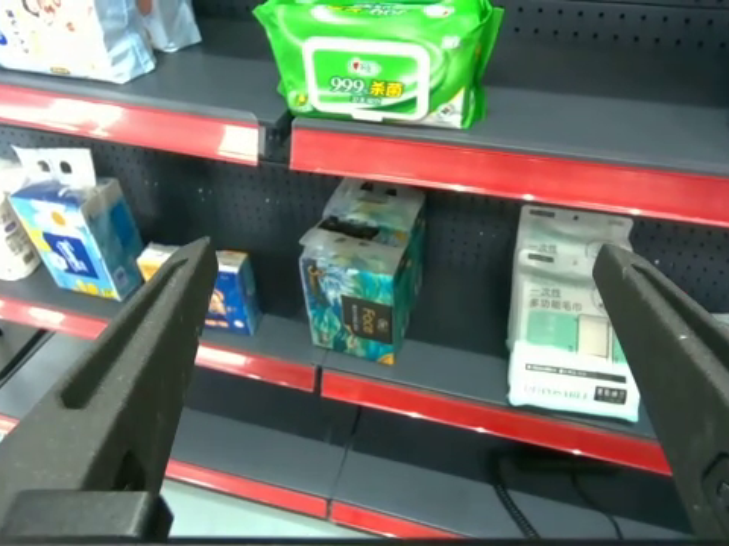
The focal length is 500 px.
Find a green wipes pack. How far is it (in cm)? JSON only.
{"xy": [375, 62], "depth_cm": 43.2}
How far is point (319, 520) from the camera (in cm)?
99.7
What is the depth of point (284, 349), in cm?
75.8
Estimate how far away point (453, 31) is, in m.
0.411
